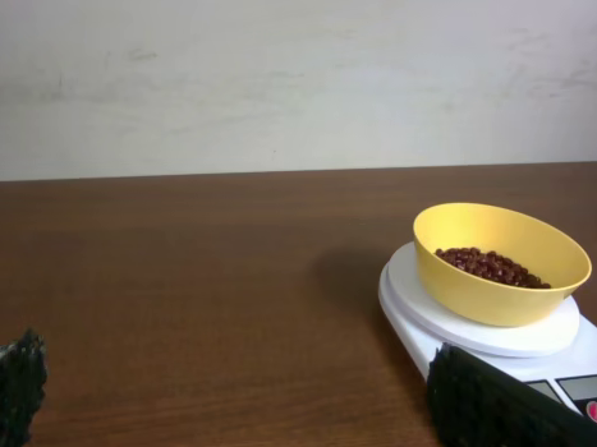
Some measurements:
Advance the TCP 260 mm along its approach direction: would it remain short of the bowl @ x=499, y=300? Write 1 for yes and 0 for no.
0
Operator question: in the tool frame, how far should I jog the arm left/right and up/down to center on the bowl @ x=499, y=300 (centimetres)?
17.2 cm to the right; 9.9 cm down
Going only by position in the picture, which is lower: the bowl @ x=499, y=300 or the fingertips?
the fingertips
